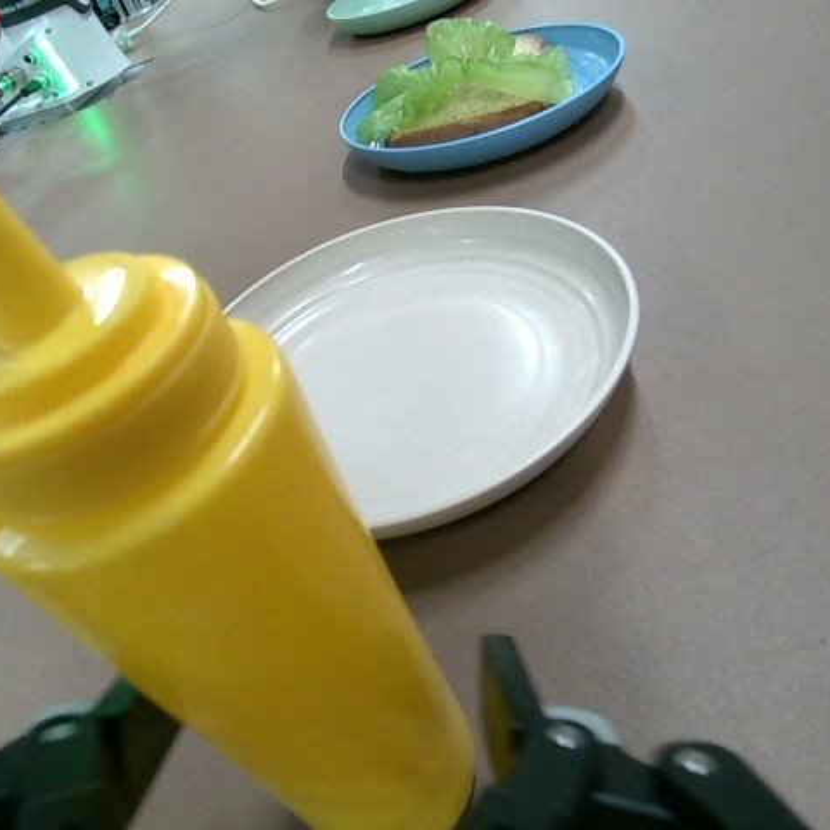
- Which side of the yellow squeeze bottle seen at (121,427), left or right in the image, would need padding to protect it from a sideways knock against the lettuce?
- Right
- To help someone find the lettuce, should I tell them to look left of the yellow squeeze bottle seen at (121,427) in the image?
- No
- Is the sign of range_to(the yellow squeeze bottle seen at (121,427)) minus range_to(the lettuce) negative or positive?
- Negative
- If the only one of the lettuce and the yellow squeeze bottle seen at (121,427) left unmoved is the one nearest the lens, is the lettuce left unmoved?
- No
